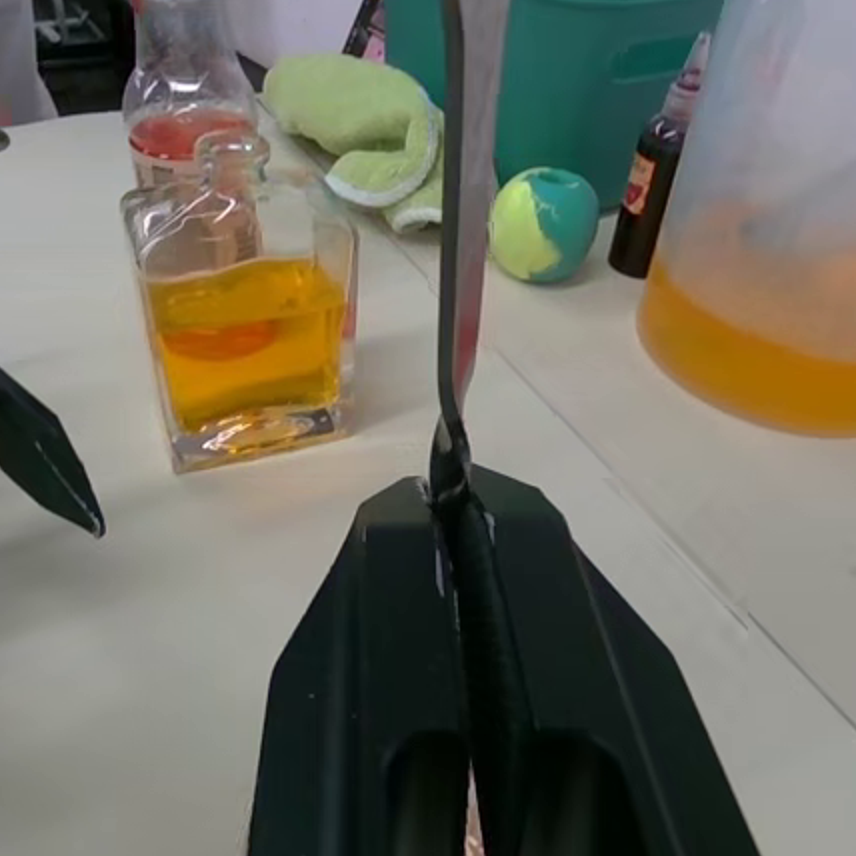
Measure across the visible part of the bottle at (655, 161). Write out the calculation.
Actual size ≈ 11.9 cm
Edge pixels: (624, 272), (682, 70)
Size in pixels = √((682 - 624)² + (272 - 70)²) = 210 px
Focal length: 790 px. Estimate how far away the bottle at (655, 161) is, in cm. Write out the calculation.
Distance = focal length · actual size / size in pixels = 790 · 11.9 / 210 = 44.8 cm
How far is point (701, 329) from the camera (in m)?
0.404
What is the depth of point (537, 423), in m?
0.397
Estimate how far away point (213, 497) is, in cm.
34.9
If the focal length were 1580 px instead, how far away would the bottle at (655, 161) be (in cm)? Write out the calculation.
Distance = focal length · actual size / size in pixels = 1580 · 11.9 / 210 = 89.5 cm
